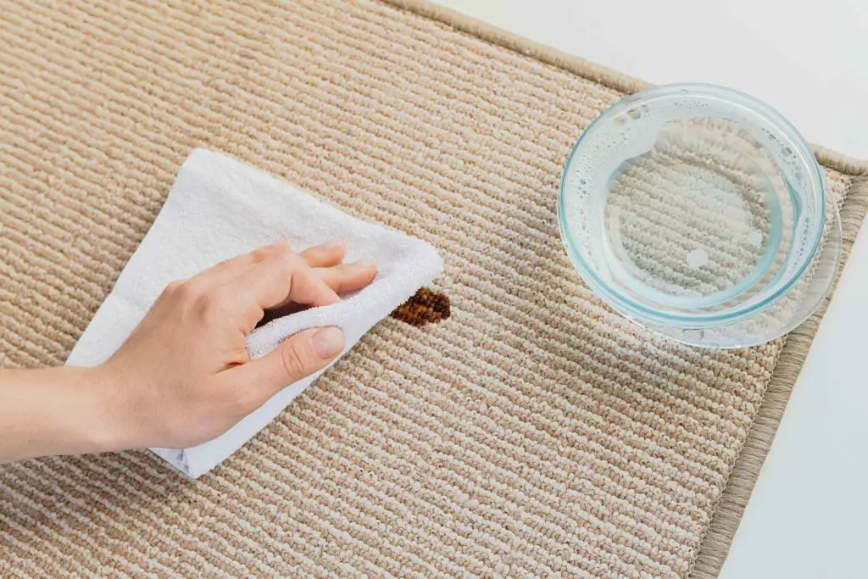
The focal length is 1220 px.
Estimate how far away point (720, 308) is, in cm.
72.2
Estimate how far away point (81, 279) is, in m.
0.77
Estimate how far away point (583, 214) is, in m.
0.74
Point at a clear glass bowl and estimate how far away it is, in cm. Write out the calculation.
Location: (698, 217)
Endpoints: (579, 141), (824, 292)
Size in pixels = √((824 − 579)² + (292 − 141)²) = 288 px
Real size ≈ 17.3 cm
Depth = focal length × real size / size in pixels = 1220 × 17.3 / 288 = 73.3 cm
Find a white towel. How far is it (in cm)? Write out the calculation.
Location: (236, 227)
Endpoints: (69, 355), (426, 243)
Size in pixels = √((426 − 69)² + (355 − 243)²) = 374 px
Real size ≈ 22.6 cm
Depth = focal length × real size / size in pixels = 1220 × 22.6 / 374 = 73.7 cm
